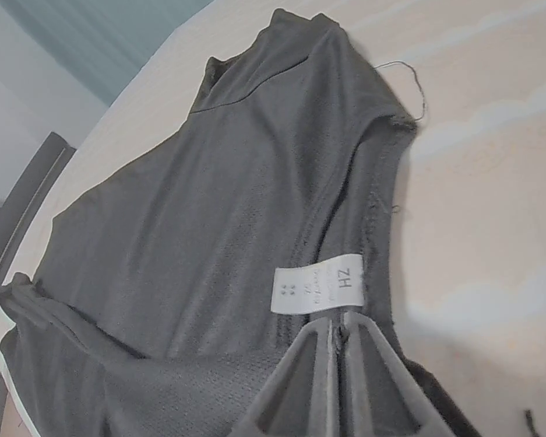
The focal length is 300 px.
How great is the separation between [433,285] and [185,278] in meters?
0.138

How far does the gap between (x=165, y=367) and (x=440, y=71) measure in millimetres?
209

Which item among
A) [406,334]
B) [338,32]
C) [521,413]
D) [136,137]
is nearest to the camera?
[521,413]

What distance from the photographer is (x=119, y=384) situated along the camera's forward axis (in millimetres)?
159

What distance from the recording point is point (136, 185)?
0.324 metres

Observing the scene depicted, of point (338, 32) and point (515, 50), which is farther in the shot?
point (338, 32)

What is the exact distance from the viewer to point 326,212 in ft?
0.449

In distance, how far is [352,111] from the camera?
0.143m

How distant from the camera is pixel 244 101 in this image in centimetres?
25.2

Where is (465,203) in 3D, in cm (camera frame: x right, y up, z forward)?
(7.3, 0.3, 10.1)

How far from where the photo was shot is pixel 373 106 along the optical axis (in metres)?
0.137

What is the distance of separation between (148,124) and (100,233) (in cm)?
22.4

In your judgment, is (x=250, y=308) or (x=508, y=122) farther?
(x=250, y=308)

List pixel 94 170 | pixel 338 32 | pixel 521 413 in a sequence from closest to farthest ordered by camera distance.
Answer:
pixel 521 413, pixel 338 32, pixel 94 170

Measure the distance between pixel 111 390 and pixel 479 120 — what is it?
0.243 m

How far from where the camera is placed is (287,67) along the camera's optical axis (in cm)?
23.0

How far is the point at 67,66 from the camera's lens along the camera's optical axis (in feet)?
6.977

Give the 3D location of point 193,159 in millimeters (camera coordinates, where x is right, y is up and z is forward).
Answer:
(-69, 49, 257)

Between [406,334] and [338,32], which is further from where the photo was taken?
[338,32]

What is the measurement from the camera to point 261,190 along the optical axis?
6.90 inches

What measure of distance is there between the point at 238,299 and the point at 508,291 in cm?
11.5

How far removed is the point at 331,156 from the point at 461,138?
0.065 meters

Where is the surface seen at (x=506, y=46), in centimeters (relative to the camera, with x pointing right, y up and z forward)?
(12.3, 8.9, 11.3)
